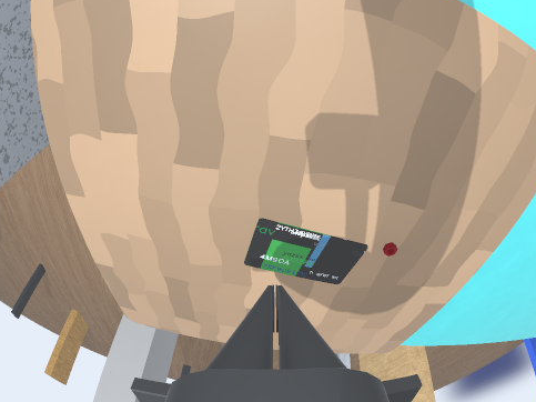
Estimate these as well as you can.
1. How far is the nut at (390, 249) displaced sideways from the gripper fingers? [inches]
I need to move sideways to line up with the nut at (390, 249), and the move is 3.4 in to the right.
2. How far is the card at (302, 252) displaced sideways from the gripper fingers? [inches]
I need to move sideways to line up with the card at (302, 252), and the move is 0.8 in to the right.
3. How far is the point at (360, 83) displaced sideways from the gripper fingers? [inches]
I need to move sideways to line up with the point at (360, 83), and the move is 1.7 in to the right.
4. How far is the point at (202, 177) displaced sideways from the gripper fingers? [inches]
I need to move sideways to line up with the point at (202, 177), and the move is 1.8 in to the left.
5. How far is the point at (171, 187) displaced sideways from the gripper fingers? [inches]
I need to move sideways to line up with the point at (171, 187), and the move is 2.7 in to the left.
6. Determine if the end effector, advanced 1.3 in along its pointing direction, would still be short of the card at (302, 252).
Yep
